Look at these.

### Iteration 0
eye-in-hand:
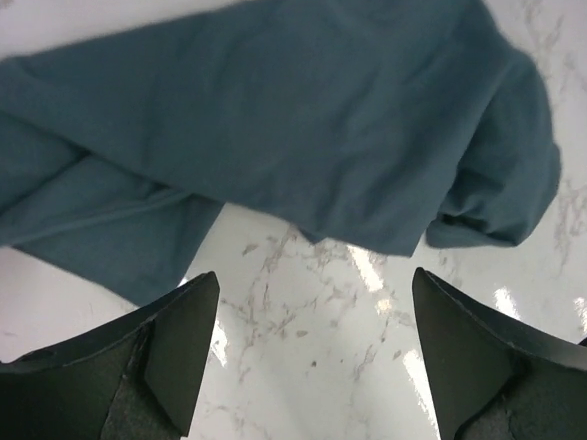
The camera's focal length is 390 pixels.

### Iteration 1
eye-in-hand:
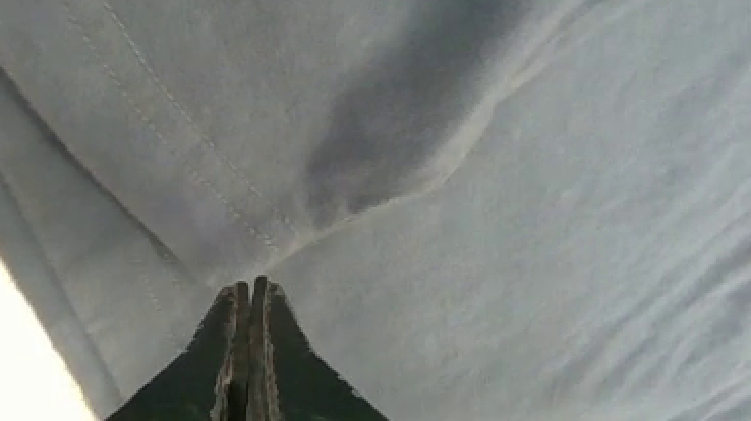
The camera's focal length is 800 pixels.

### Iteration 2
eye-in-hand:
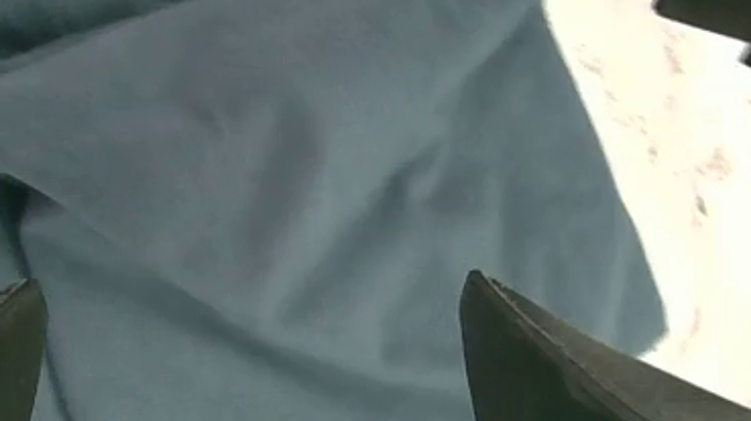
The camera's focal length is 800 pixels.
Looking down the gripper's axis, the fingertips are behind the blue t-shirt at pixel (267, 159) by 6 cm.
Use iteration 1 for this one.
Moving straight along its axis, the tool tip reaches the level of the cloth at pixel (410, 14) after 5 cm.
